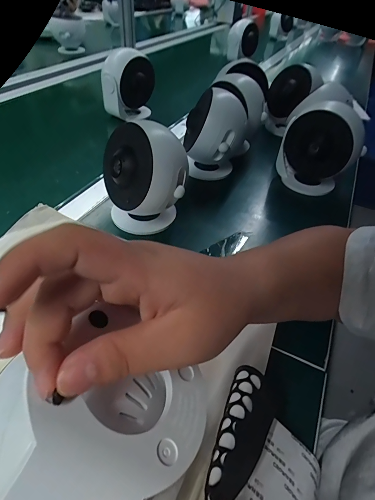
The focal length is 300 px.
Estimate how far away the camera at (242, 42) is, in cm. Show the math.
Edge pixels: (243, 18), (243, 57)
Real span: about 15.1 cm
Span in pixels = 57 - 18 = 39 px
Distance from the camera = focal length * real span / span in pixels = 300 * 15.1 / 39 = 116.2 cm
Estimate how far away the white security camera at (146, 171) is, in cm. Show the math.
Edge pixels: (146, 119), (146, 235)
Real span: about 15.0 cm
Span in pixels = 235 - 119 = 116 px
Distance from the camera = focal length * real span / span in pixels = 300 * 15.0 / 116 = 38.8 cm
